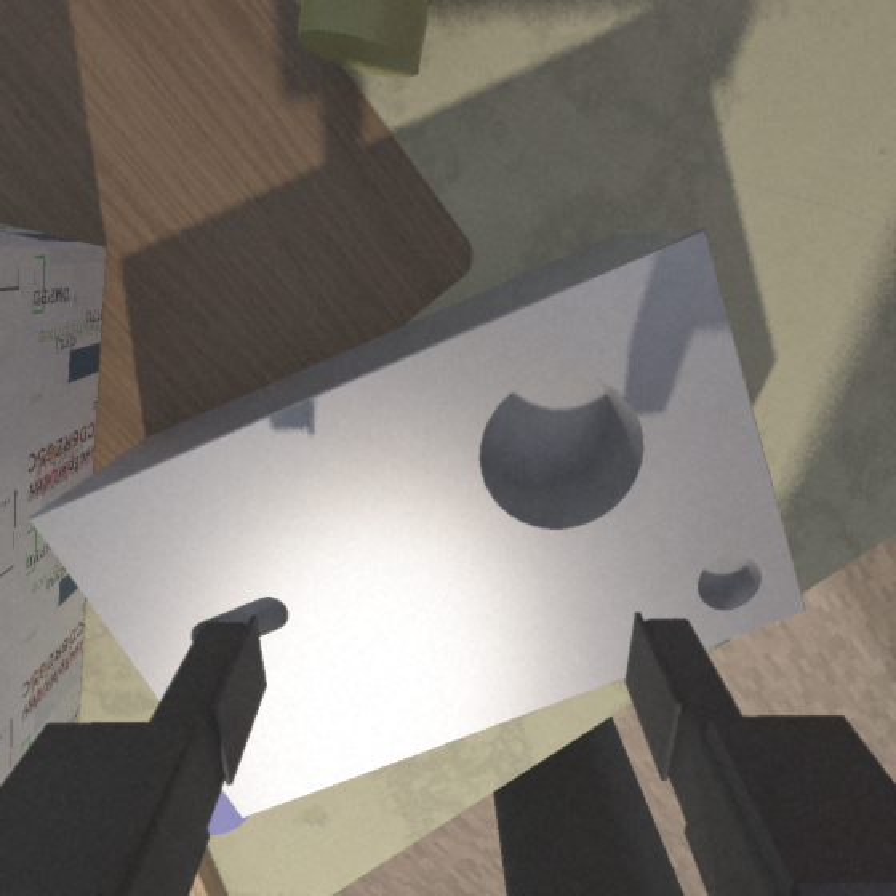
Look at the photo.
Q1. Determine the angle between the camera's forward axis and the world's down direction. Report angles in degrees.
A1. 18

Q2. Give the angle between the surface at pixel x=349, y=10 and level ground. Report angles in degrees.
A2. 6

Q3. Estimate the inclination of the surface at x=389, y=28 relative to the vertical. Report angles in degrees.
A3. 59

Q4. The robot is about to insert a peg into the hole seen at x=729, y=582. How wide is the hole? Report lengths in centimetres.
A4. 1.7

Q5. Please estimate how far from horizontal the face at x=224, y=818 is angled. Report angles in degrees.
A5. 0

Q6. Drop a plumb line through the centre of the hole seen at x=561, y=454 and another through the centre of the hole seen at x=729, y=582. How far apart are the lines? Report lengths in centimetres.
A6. 5.8

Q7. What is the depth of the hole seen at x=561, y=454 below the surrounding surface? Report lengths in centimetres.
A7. 2.7

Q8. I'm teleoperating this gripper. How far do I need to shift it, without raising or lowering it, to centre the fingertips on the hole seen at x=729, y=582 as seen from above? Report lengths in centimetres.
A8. 7.6

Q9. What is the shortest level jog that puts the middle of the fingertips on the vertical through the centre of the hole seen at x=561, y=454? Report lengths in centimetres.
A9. 3.7

